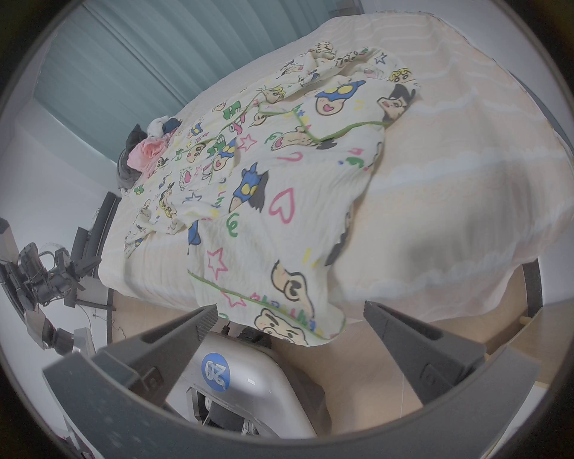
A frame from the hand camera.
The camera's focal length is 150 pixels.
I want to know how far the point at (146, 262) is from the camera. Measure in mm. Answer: 218 mm
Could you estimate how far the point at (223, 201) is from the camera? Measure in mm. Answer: 145 mm
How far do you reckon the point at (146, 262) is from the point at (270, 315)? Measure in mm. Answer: 263 mm
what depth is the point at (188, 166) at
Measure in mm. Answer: 255 mm
